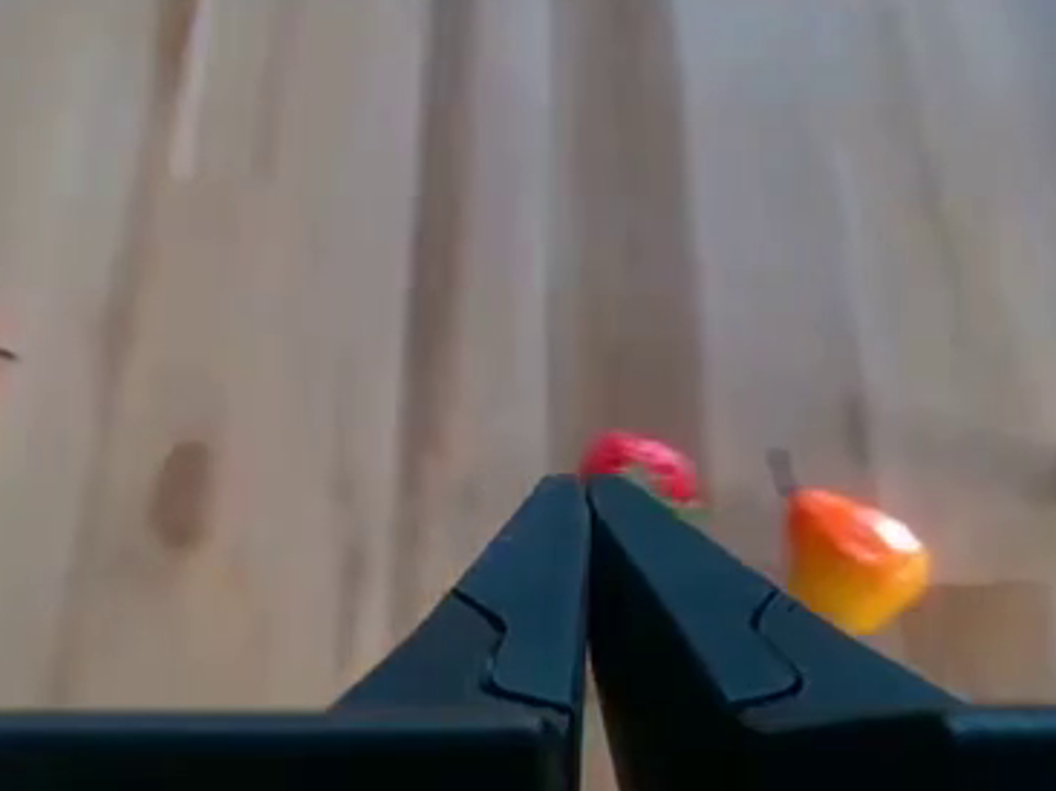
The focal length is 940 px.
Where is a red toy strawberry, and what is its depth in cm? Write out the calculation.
Position in the image: (624, 451)
Opposite edges: (588, 448), (698, 483)
Size in pixels = sqrt((698 - 588)^2 + (483 - 448)^2) = 115 px
Physical size ≈ 3.1 cm
Depth = focal length * physical size / size in pixels = 940 * 3.1 / 115 = 25.3 cm
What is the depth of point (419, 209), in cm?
29.6
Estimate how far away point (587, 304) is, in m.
0.276
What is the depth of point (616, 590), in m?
0.084
